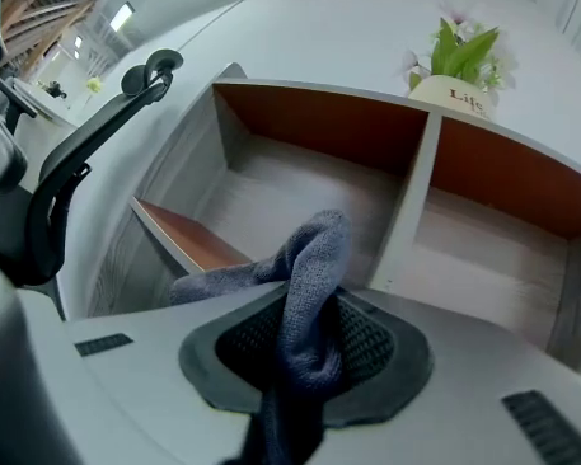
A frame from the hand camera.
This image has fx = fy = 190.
The image puts the surface at (332,95) at a depth of 15.5 centimeters.
The surface at (165,264) has a depth from the camera of 32.9 centimeters.
The actual distance between the surface at (165,264) and the surface at (332,95) is close to 37.3 centimeters.
From where the picture was taken, the surface at (228,283) is about 13.7 centimeters away.
